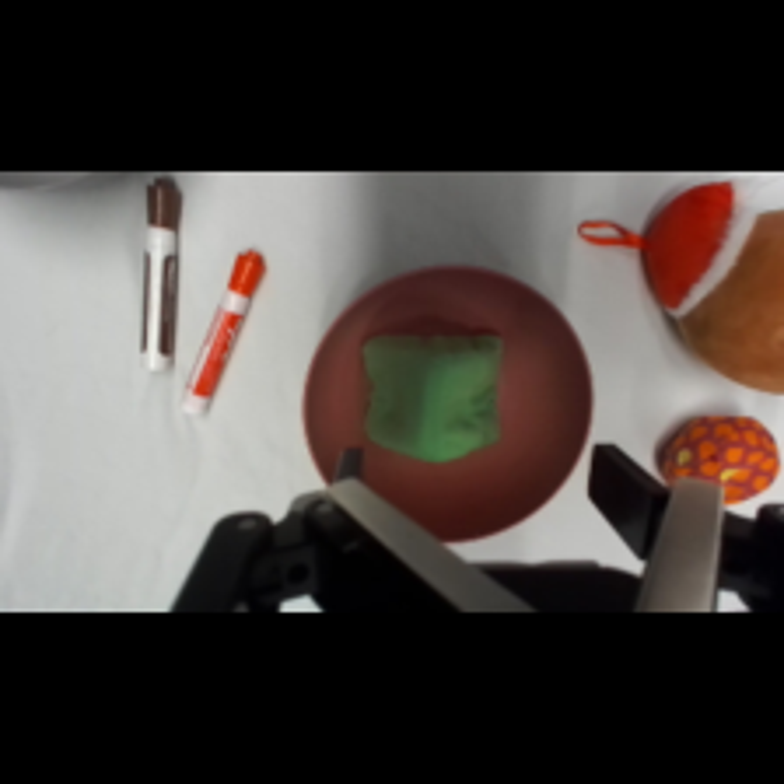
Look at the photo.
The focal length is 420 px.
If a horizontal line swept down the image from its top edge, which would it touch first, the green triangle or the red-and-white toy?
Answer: The red-and-white toy.
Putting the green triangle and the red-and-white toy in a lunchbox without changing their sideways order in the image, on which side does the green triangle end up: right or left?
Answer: Left.
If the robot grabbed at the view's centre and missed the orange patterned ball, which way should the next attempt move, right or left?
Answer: Right.
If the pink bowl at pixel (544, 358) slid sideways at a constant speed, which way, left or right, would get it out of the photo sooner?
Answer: Right.
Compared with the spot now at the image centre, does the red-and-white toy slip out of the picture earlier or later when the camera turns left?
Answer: Earlier.
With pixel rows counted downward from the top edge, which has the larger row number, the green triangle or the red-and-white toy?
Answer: The green triangle.
